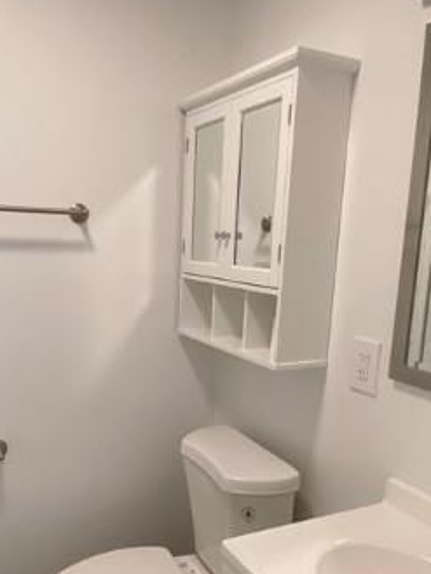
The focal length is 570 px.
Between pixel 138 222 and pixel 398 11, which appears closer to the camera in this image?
pixel 398 11

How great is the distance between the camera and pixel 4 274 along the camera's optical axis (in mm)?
1712

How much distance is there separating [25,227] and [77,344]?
0.41 meters

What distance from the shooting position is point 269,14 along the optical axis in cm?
185

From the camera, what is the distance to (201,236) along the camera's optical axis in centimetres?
186

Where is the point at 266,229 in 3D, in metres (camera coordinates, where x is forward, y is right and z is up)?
(1.56, 0.13, 0.15)

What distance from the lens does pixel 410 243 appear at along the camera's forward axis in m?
1.33

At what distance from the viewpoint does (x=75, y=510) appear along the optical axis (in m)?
1.89

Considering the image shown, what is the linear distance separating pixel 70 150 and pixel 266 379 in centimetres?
95

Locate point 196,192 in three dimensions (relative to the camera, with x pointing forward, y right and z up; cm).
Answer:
(190, -7, 30)

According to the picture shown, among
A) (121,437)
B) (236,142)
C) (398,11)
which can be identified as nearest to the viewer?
(398,11)

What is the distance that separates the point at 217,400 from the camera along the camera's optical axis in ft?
6.90

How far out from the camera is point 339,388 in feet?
5.00

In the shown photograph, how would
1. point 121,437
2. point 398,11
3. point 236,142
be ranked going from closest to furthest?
1. point 398,11
2. point 236,142
3. point 121,437

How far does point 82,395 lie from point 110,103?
37.4 inches

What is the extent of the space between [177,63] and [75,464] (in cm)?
139

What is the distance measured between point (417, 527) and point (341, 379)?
1.37ft

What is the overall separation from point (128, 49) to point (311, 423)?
4.24 ft

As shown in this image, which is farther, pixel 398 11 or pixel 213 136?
pixel 213 136

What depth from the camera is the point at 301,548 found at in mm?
1104

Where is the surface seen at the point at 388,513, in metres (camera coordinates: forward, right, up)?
(1.29, 0.40, -0.53)

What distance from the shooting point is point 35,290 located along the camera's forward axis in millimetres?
1762
